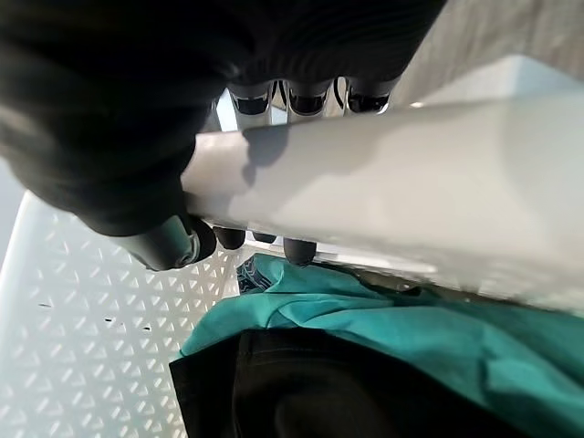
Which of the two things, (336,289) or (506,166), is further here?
(336,289)

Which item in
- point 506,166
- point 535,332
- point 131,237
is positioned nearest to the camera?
point 506,166

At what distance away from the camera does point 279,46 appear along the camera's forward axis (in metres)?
0.062

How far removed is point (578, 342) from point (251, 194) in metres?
0.149

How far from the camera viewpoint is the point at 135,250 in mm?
89

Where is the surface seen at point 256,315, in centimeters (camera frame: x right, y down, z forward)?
(-1.3, 5.1, 17.7)

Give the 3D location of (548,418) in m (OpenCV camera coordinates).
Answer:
(0.110, 0.076, 0.114)

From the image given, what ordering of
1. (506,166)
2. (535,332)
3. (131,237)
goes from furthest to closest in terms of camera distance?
(535,332) → (131,237) → (506,166)

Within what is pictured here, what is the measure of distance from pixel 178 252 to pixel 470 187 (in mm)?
86

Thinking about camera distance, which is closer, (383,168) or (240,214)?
(383,168)

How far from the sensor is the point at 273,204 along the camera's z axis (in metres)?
0.093

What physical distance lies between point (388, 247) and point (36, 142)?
3.22 inches

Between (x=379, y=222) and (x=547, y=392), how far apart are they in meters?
0.117

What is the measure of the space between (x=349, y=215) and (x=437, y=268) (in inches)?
1.27

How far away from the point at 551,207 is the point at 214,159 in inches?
3.50

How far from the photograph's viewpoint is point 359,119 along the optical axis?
7.7 cm

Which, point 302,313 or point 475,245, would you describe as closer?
point 475,245

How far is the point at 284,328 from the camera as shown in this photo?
0.540 ft

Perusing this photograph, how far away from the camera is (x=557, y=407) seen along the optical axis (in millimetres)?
113

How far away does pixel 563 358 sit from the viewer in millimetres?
121

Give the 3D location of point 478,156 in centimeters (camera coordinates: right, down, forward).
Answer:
(4.3, -1.6, 6.2)

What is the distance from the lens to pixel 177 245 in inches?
3.75

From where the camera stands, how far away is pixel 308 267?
17.7 centimetres
